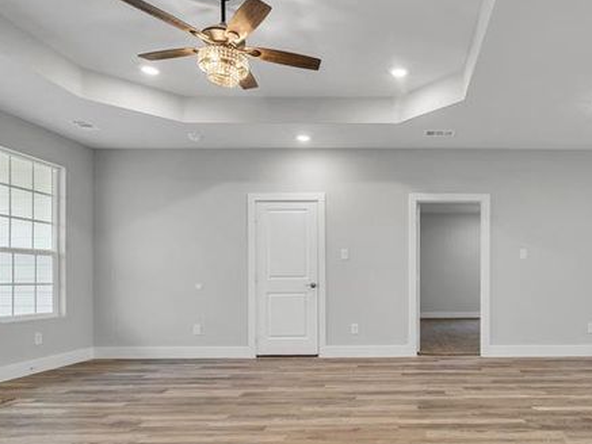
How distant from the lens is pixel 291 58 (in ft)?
11.2

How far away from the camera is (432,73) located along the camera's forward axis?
435 centimetres

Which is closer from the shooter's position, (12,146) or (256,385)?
(256,385)

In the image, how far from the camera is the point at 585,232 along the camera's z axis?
5219 mm

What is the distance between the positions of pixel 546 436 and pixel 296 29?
11.2ft

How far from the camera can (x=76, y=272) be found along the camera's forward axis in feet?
20.9

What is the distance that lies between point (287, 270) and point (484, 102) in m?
3.14

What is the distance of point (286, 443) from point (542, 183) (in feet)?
15.0

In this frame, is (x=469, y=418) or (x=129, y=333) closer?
(x=469, y=418)

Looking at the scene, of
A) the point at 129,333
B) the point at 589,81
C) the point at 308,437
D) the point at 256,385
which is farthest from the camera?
the point at 129,333

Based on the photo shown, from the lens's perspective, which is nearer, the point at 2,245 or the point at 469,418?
the point at 469,418

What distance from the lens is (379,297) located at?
572 centimetres

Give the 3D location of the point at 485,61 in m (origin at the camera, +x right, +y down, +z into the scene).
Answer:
(1.46, -1.21, 3.45)

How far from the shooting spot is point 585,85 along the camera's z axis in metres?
3.64

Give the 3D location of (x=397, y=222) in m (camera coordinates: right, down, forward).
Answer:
(1.32, 0.02, 5.77)

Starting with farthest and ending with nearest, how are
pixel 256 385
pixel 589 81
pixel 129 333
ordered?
1. pixel 129 333
2. pixel 256 385
3. pixel 589 81

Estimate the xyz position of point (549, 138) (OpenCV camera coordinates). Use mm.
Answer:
(2982, -998, 5061)

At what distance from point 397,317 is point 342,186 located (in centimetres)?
180

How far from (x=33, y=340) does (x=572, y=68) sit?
19.3 ft

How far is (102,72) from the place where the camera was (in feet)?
16.8

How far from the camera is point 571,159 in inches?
213

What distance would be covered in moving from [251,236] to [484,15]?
390cm

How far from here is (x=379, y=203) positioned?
5854mm
